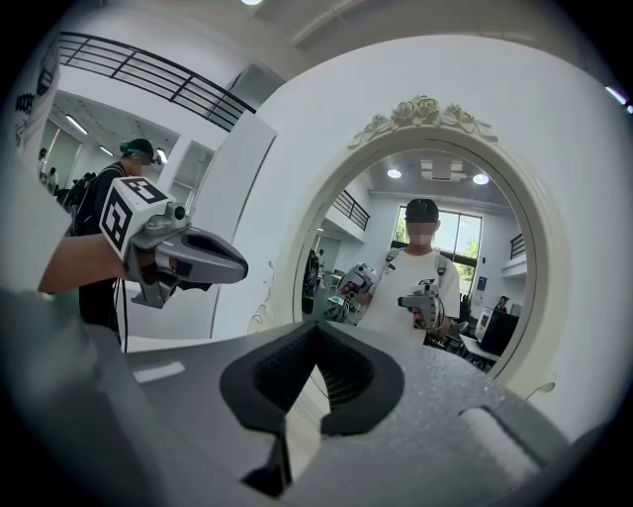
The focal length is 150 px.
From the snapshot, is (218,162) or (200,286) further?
(218,162)

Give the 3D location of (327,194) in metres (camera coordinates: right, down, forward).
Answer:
(0.029, -0.132, 0.358)

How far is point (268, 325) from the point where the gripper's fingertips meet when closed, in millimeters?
324

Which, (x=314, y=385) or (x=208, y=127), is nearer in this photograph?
(x=314, y=385)

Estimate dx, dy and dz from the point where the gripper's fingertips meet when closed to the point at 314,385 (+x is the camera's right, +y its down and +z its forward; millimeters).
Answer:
(3, 247, 149)

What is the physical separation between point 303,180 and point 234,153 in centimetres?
60.3

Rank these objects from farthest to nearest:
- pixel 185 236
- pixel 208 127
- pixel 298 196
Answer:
pixel 208 127, pixel 298 196, pixel 185 236

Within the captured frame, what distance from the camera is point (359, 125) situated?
0.32m

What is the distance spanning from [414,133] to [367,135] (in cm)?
10.3

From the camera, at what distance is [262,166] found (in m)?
0.80

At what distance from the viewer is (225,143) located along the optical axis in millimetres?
651

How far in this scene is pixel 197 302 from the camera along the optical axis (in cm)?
72.1

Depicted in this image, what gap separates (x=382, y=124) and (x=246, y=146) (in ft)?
2.66

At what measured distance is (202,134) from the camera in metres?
1.80

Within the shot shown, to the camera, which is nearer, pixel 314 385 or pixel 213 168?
pixel 314 385

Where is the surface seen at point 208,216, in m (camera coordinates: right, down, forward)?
(-0.583, -0.169, 0.695)

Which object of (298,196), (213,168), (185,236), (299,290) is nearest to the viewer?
(185,236)

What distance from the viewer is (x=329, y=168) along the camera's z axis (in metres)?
0.34

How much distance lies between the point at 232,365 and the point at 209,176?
0.91 meters

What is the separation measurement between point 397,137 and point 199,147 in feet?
10.36

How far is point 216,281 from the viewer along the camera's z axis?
14.4 cm

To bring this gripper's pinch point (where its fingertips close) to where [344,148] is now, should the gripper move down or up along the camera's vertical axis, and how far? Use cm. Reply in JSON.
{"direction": "up", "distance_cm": 29.4}

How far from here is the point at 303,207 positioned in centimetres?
36.6

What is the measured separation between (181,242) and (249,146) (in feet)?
2.92

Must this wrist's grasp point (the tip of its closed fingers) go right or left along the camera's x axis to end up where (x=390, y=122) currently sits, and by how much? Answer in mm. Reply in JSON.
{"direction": "right", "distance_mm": 164}

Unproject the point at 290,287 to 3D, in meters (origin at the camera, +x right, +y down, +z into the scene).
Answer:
(-0.065, 0.100, 0.363)

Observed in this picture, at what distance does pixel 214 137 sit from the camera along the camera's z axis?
6.388ft
